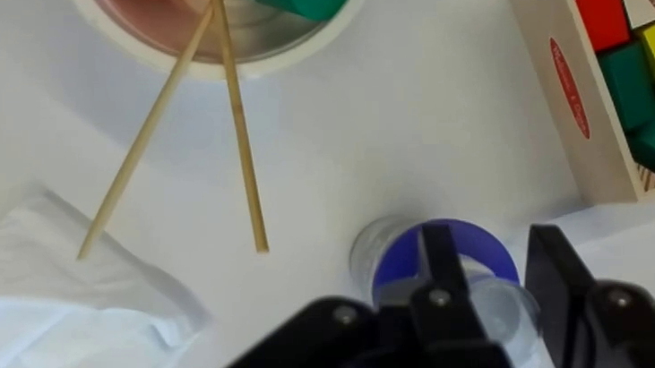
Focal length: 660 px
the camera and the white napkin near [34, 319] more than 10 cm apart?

yes

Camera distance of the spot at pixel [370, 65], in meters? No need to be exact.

0.37 m

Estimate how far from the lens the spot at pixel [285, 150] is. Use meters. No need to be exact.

0.36 m

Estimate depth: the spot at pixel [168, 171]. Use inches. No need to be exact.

14 in

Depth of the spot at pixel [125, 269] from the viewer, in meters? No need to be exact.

0.34 m

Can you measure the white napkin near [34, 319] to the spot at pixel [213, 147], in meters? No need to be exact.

0.12 m

